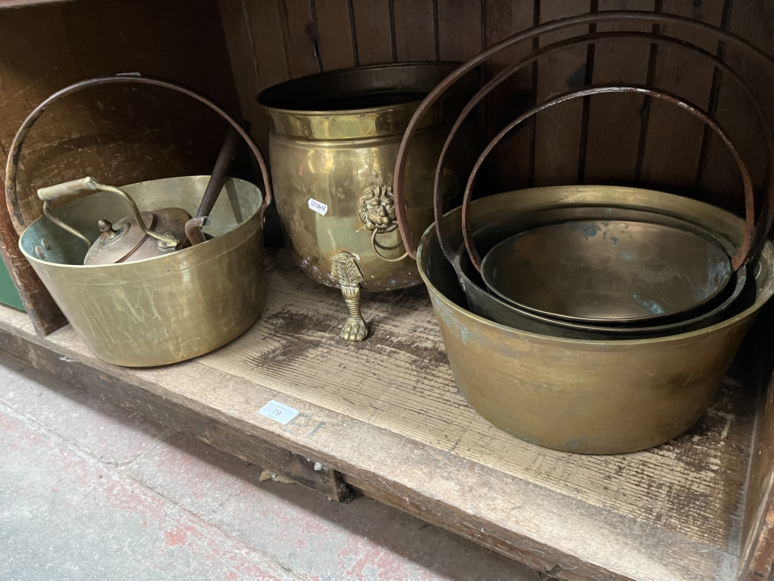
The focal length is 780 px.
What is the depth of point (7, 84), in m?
0.933
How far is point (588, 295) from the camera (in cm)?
91.9
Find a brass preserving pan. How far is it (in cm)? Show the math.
Position in the image: (162, 283)
Edges: (6, 176), (257, 315)
Span in pixels = √((257 − 6)² + (315 − 176)²) = 287 px
Real span ≈ 33.5 cm
Depth = focal length × real span / span in pixels = 780 × 33.5 / 287 = 91.0 cm
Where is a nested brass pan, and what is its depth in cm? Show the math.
Position in the image: (606, 265)
Edges: (471, 260), (750, 246)
Span in pixels = √((750 − 471)² + (260 − 246)²) = 279 px
Real span ≈ 32.1 cm
Depth = focal length × real span / span in pixels = 780 × 32.1 / 279 = 89.7 cm
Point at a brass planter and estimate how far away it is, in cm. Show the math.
Position in the image: (357, 172)
Edges: (341, 334), (378, 65)
Span in pixels = √((378 − 341)² + (334 − 65)²) = 272 px
Real span ≈ 30.9 cm
Depth = focal length × real span / span in pixels = 780 × 30.9 / 272 = 88.6 cm
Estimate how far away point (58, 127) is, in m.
0.985
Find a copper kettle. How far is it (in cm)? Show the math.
Position in the image: (145, 224)
Edges: (58, 225), (222, 188)
Span in pixels = √((222 − 58)² + (225 − 188)²) = 168 px
Real span ≈ 19.6 cm
Depth = focal length × real span / span in pixels = 780 × 19.6 / 168 = 91.0 cm
